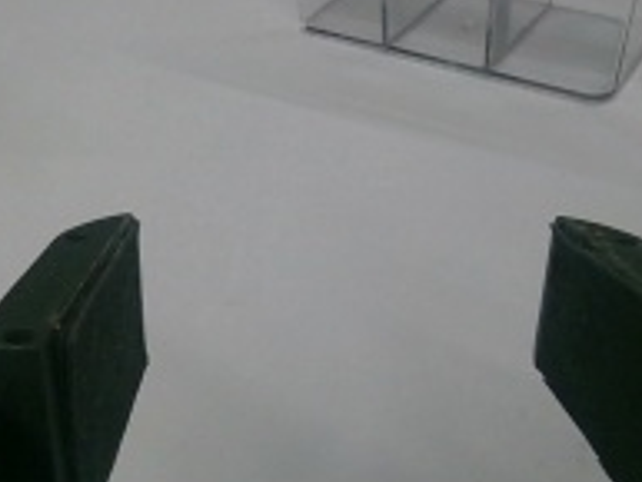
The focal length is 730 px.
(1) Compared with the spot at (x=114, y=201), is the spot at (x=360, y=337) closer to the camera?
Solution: yes
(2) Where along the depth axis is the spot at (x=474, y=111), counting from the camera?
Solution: 24.8 centimetres
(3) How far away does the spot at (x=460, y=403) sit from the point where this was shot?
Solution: 16.6 centimetres
